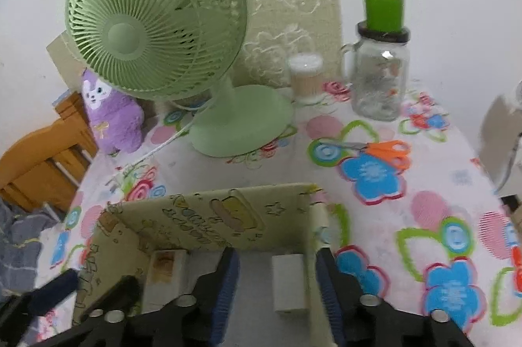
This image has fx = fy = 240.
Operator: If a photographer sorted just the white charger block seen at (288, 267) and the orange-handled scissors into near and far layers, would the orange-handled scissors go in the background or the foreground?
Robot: the background
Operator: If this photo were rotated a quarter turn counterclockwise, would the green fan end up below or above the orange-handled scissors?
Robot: below
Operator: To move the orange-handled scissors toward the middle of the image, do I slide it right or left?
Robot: left
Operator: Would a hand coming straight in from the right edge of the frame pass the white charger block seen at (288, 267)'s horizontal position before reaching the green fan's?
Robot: yes
